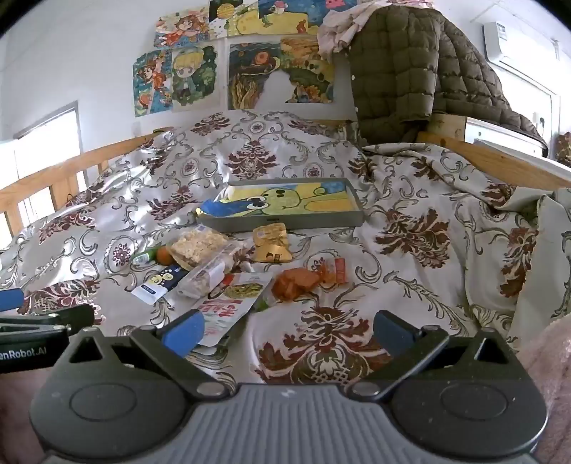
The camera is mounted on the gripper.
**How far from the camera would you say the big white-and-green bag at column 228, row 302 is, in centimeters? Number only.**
32.6

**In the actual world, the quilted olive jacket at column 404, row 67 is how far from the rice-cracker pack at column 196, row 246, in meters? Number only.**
0.825

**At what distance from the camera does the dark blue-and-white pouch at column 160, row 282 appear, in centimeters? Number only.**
36.2

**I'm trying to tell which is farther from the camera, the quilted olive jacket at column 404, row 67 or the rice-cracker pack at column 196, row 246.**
quilted olive jacket

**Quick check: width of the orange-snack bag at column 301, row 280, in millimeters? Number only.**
42

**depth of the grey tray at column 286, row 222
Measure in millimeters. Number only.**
524

